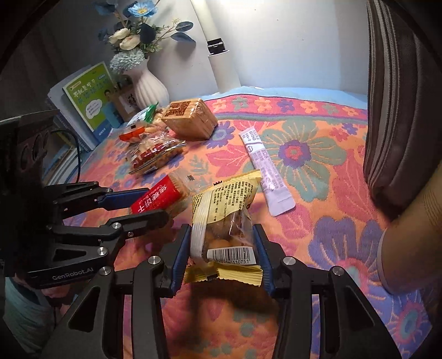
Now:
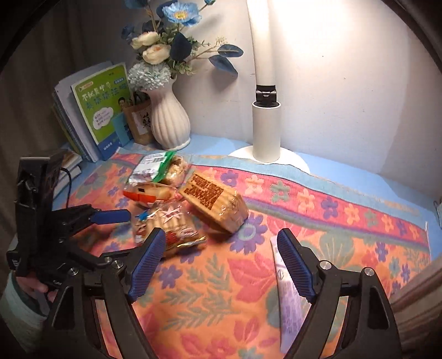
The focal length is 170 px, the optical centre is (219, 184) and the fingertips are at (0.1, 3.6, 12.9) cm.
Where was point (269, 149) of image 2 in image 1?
[229, 86]
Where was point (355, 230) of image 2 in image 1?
[315, 116]
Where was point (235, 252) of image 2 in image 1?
[211, 148]
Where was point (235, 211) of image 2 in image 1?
[201, 112]
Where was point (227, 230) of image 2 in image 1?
[202, 135]
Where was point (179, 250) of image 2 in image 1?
[167, 162]
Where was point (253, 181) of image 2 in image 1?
[218, 103]
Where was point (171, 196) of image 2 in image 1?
[157, 130]
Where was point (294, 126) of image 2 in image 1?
[248, 68]
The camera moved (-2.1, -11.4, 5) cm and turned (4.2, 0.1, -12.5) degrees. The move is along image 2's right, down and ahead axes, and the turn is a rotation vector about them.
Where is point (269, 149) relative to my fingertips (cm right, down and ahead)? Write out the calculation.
In image 1: (229, 86)
Lens distortion: too large to triangulate
Depth ~ 27.5 cm
Right of the camera ~ 8.4 cm
Down from the camera ~ -5.9 cm
From the fingertips = (right, down, depth) - fingertips = (8.4, -5.9, 27.5) - (0.1, 3.6, 12.9) = (8.3, -9.5, 14.6) cm
Would closing now pinch that exact spot? no
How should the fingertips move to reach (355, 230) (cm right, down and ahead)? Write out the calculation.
In image 1: (315, 116)
Lens distortion: too large to triangulate
Depth ~ 16.6 cm
Right of the camera ~ 18.0 cm
Down from the camera ~ 6.1 cm
From the fingertips = (right, down, depth) - fingertips = (18.0, 6.1, 16.6) - (0.1, 3.6, 12.9) = (17.9, 2.5, 3.7) cm
Would closing now pinch that exact spot? no
